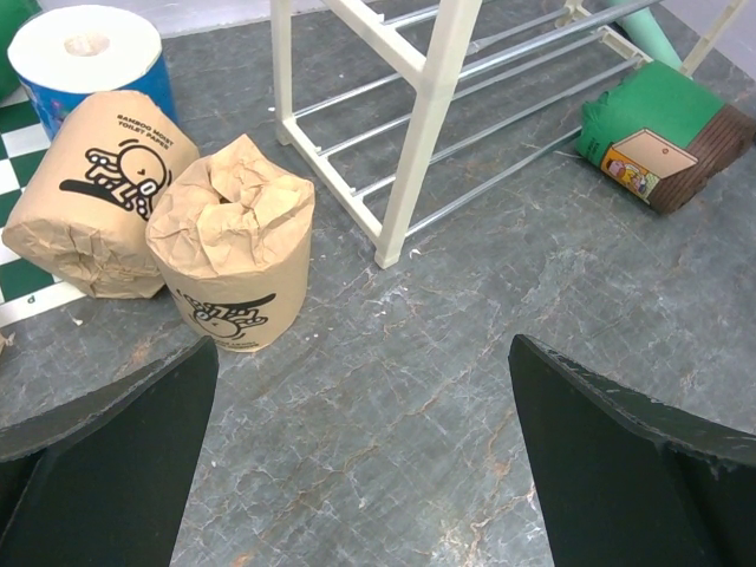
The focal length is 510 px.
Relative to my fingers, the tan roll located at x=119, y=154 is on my left.
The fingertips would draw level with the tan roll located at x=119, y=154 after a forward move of 8.4 inches.
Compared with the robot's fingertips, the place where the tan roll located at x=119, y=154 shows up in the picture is higher.
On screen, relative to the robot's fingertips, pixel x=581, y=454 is lower.
